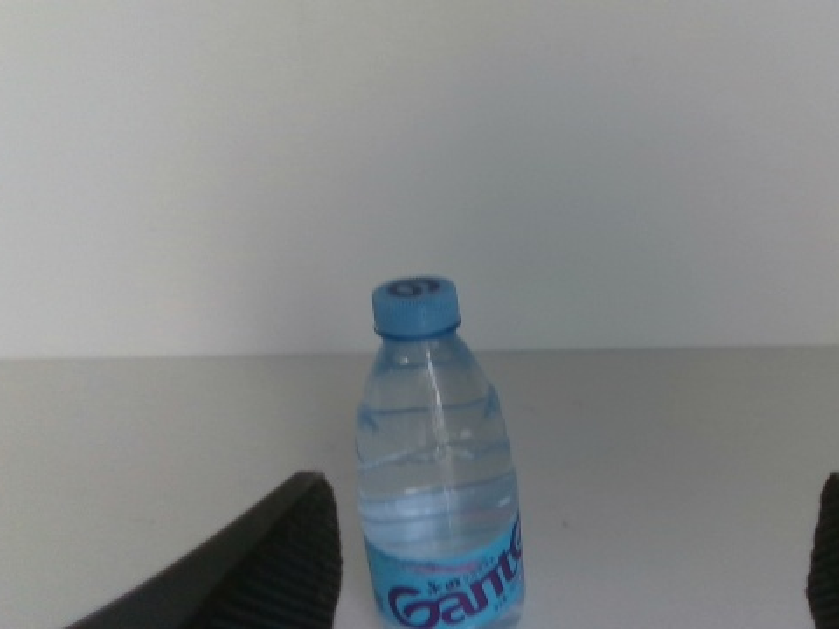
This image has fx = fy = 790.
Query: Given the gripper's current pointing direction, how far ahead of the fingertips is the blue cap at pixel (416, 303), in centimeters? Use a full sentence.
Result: Moving straight along its axis, the tool tip reaches the level of the blue cap at pixel (416, 303) after 18.3 cm.
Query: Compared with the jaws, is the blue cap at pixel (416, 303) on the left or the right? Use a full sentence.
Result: To bring the tool in line with the blue cap at pixel (416, 303), nudge it left.
